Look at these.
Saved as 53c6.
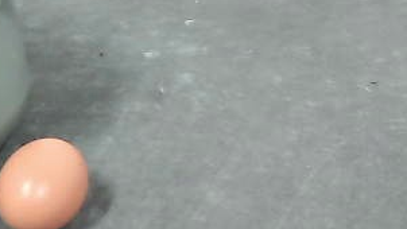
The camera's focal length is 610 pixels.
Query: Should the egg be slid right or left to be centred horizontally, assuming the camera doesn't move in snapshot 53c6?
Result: right
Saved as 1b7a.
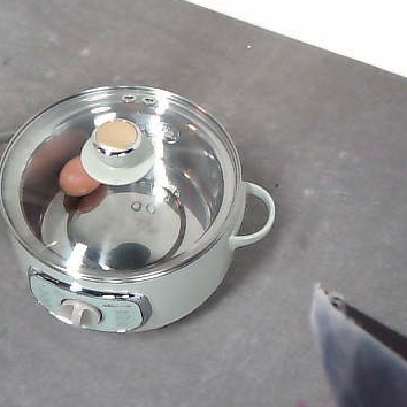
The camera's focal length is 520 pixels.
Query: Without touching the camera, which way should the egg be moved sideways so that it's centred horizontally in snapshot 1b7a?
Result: right
